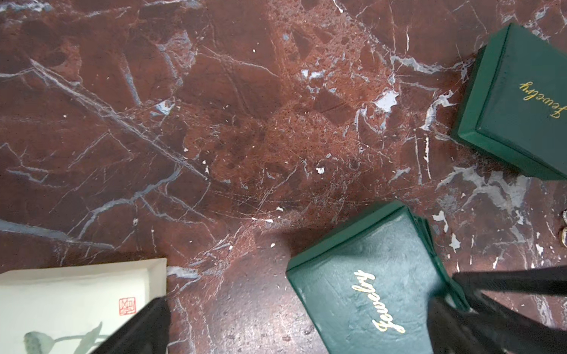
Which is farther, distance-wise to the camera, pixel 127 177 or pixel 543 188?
pixel 543 188

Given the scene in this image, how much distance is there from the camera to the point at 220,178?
0.630 ft

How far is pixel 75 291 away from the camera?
0.485 feet

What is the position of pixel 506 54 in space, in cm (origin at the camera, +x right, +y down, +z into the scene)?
(16.5, -8.5, 17.3)

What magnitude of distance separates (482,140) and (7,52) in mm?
343

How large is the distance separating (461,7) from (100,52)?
0.970ft

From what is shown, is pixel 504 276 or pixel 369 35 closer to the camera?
pixel 504 276

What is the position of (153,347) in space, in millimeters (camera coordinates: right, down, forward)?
(-43, 53, 89)

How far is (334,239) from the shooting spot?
16.1 centimetres

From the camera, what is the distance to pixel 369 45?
0.668 feet

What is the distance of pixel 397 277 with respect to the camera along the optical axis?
0.495ft

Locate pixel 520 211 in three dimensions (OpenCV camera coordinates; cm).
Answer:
(20.9, 2.8, 20.9)

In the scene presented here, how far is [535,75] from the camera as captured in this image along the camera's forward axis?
17.3 cm

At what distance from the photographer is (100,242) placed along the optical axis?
0.18 meters

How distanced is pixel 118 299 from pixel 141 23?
0.18 meters

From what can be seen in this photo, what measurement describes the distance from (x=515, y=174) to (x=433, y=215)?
87mm

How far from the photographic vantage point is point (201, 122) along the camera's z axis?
0.631 ft

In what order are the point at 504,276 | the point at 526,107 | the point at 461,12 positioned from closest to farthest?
the point at 504,276 → the point at 526,107 → the point at 461,12

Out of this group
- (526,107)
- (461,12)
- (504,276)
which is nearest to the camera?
(504,276)

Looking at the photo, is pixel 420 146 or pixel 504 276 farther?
pixel 420 146

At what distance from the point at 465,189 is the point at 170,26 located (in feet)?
0.88

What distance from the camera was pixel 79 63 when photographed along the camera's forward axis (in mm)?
188

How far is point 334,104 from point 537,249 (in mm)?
216
